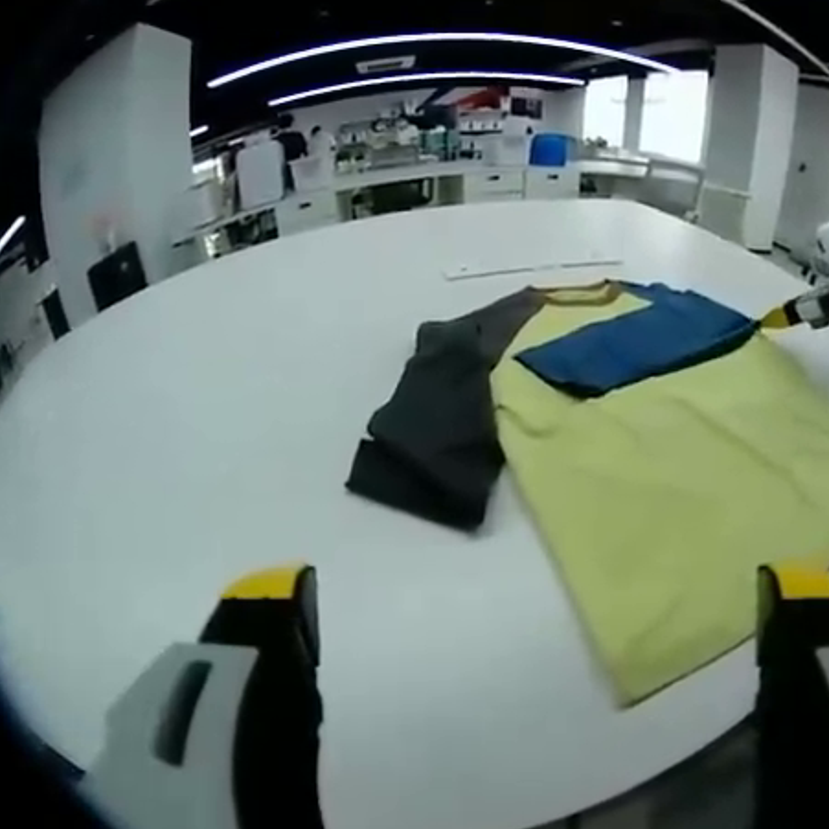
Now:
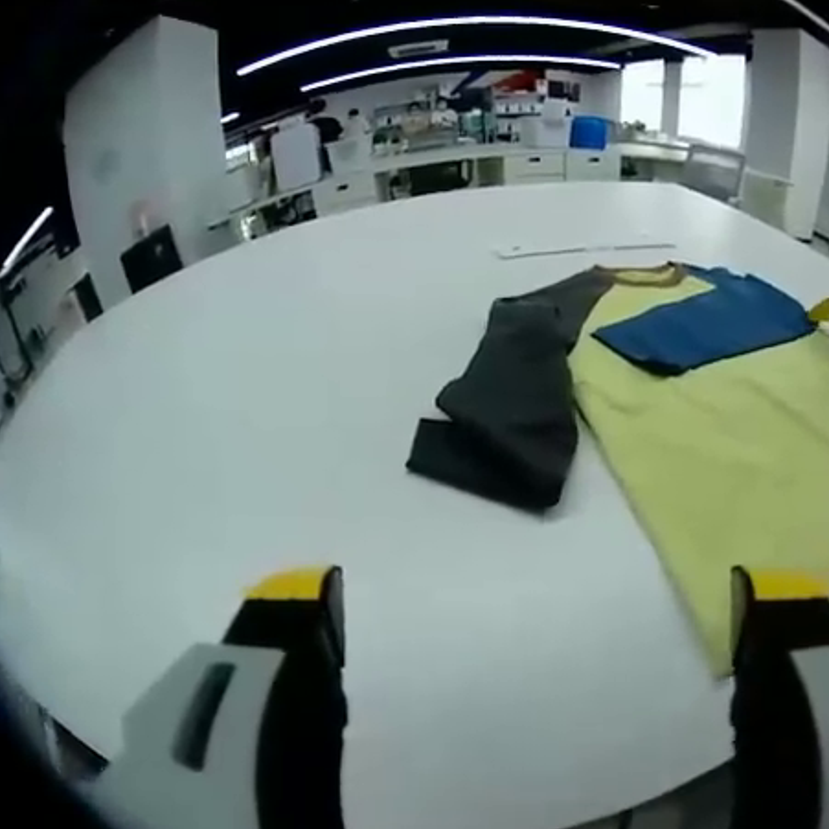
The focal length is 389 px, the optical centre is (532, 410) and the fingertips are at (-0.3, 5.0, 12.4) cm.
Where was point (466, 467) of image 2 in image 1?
[400, 487]
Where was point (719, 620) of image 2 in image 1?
[624, 647]
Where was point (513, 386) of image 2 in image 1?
[435, 410]
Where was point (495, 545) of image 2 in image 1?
[423, 561]
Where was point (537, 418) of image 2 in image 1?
[457, 441]
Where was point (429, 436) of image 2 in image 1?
[367, 457]
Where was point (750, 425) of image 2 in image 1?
[674, 443]
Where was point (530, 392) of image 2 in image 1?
[451, 416]
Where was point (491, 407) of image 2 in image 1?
[415, 431]
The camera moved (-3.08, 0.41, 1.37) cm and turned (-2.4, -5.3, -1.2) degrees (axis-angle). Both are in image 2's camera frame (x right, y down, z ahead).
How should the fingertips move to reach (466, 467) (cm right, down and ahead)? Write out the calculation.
In image 1: (400, 487)
Lens distortion: too large to triangulate
Depth: about 24.7 cm
Right of the camera = (x - centre x) * depth / focal length = (466 - 532) * 24.7 / 389 = -4.2 cm
Down from the camera = (y - centre y) * depth / focal length = (467 - 410) * 24.7 / 389 = 3.6 cm
From the fingertips = (right, down, depth) - fingertips = (-4.2, 3.6, 24.7) - (-0.3, 5.0, 12.4) = (-3.9, -1.4, 12.3) cm
If I closed now, would that point be between the fingertips? no
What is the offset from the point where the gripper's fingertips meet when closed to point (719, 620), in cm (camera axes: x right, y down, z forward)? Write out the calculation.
In image 1: (624, 647)
Lens distortion: too large to triangulate
Depth: about 16.6 cm
Right of the camera: about 9.9 cm
Down from the camera: about 11.1 cm
From the fingertips = (right, down, depth) - fingertips = (9.9, 11.1, 16.6) - (-0.3, 5.0, 12.4) = (10.2, 6.1, 4.2) cm
If I closed now, would that point be between the fingertips? no
